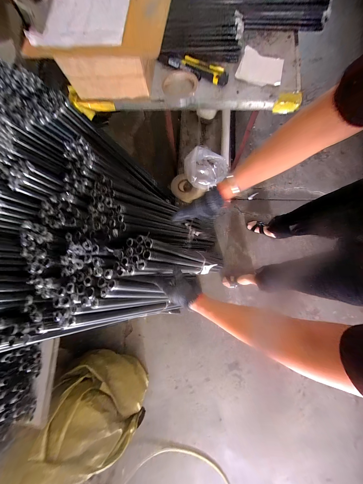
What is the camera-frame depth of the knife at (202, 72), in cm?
40.6
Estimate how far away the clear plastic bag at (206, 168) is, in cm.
88.8
